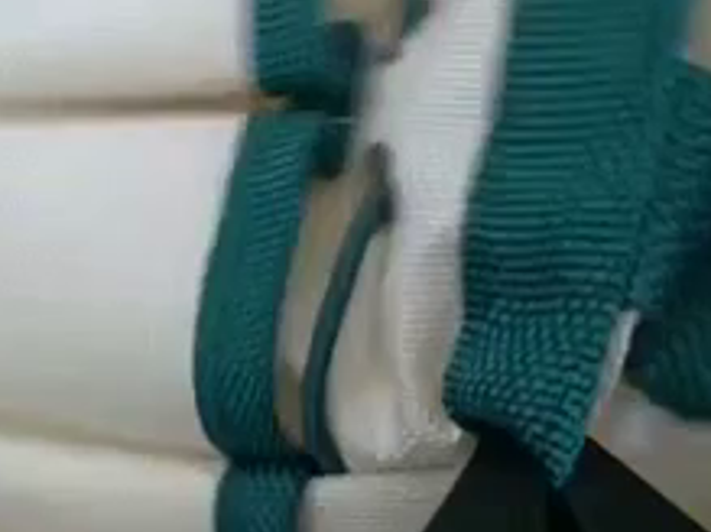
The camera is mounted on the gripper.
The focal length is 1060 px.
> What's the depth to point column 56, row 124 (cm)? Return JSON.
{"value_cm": 14.8}
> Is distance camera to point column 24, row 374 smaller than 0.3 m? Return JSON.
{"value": true}
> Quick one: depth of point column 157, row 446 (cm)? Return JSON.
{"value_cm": 13.6}
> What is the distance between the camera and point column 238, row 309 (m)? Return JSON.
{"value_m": 0.127}
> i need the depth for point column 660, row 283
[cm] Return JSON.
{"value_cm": 11.0}
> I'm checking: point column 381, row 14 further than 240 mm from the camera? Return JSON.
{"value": false}
